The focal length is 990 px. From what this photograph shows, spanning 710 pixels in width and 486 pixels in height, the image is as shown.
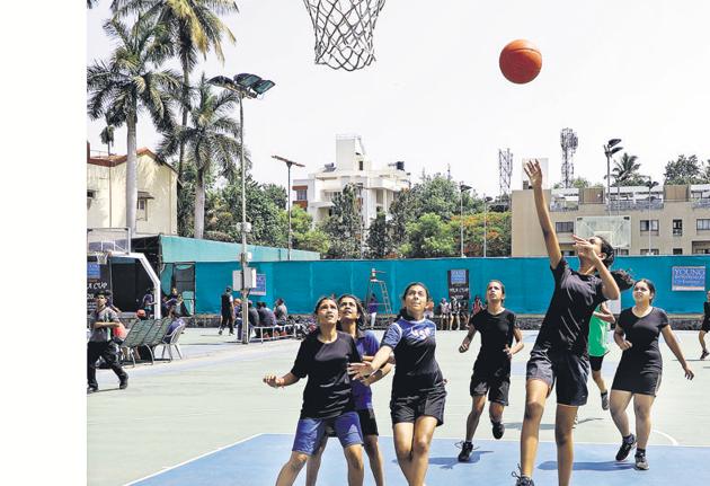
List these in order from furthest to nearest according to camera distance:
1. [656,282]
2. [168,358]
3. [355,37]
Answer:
[656,282]
[168,358]
[355,37]

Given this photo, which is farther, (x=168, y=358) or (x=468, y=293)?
(x=468, y=293)

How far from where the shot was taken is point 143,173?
53.3 meters

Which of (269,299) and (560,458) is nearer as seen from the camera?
(560,458)

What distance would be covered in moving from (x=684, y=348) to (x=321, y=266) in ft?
49.1

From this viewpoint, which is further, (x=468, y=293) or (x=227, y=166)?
(x=227, y=166)

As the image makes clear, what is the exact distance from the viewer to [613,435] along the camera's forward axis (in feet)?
36.6

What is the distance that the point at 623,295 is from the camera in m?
33.0

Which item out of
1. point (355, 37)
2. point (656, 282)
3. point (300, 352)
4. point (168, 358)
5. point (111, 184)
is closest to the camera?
point (300, 352)

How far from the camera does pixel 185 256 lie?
135ft

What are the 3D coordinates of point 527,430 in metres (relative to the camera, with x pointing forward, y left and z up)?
(7.42, -1.30, -1.41)

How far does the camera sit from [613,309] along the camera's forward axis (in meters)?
31.0

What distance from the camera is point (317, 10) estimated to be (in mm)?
12375

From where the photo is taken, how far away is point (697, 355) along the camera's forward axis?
2308 centimetres

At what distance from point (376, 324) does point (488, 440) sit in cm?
2535

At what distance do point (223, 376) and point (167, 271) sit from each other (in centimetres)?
2006

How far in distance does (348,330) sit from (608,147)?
6187 cm

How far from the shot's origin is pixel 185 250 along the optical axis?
135 feet

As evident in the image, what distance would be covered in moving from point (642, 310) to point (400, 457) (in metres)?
3.49

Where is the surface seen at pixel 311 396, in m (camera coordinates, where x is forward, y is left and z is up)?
(7.36, 0.32, -1.14)

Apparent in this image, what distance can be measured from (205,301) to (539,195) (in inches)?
1244

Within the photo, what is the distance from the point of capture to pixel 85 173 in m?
4.94

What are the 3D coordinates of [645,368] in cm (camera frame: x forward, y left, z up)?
(945, -278, -120)
